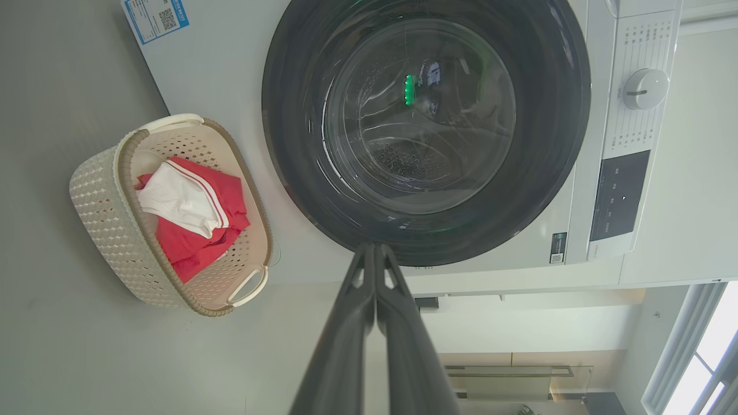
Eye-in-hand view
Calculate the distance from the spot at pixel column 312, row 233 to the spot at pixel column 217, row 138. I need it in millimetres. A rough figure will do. Around 242 millimetres, point to point.
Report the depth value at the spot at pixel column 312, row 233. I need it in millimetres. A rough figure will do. 582 millimetres or so.
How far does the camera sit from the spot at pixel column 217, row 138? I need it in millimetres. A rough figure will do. Maybe 458 millimetres.
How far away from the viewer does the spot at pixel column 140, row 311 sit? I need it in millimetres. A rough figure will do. Close to 481 millimetres.
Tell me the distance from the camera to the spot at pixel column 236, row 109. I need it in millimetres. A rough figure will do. 479 millimetres.
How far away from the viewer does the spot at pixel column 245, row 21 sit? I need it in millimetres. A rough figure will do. Maybe 416 millimetres.
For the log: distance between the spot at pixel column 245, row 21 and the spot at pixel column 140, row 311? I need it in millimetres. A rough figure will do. Around 516 millimetres, point to point.
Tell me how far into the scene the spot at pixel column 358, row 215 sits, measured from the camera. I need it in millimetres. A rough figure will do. Close to 501 millimetres.
